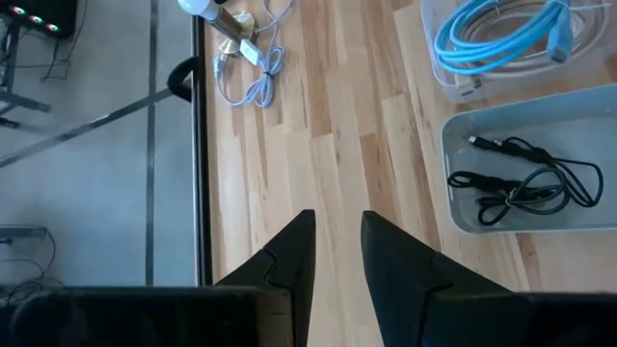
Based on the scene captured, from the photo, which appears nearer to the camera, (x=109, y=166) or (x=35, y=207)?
(x=109, y=166)

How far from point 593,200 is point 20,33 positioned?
4376mm

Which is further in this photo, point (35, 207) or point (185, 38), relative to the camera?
point (35, 207)

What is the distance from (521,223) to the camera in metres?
0.349

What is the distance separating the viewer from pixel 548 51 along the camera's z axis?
0.923 feet

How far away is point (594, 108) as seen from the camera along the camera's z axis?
33.8 centimetres

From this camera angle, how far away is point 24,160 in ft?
9.869

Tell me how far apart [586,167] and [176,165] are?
6.701 feet

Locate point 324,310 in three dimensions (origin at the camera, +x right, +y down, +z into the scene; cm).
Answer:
(2.1, 20.6, 47.7)

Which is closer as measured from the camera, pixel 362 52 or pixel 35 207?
pixel 362 52

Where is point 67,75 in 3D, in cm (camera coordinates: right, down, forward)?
(-230.7, -95.6, 292.3)

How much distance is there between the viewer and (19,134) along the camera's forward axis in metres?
3.150

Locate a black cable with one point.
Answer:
(514, 184)

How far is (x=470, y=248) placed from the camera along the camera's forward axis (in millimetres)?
402

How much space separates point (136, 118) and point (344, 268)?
2355 millimetres

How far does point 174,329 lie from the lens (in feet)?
0.116

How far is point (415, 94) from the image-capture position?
1.540 ft

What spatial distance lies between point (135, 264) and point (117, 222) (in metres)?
0.379
